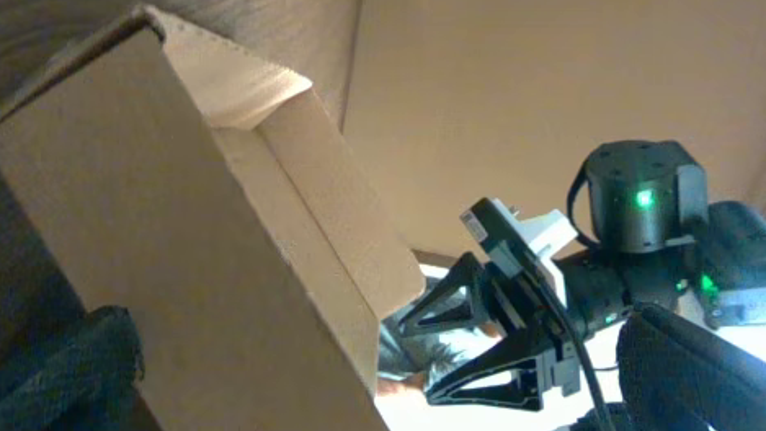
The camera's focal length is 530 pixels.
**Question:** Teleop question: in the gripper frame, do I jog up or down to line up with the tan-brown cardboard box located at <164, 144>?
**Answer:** up

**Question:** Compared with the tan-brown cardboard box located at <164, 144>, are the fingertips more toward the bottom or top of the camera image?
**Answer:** bottom

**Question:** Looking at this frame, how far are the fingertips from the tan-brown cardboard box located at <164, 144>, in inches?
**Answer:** 2.1 inches

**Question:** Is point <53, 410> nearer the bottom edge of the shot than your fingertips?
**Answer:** yes

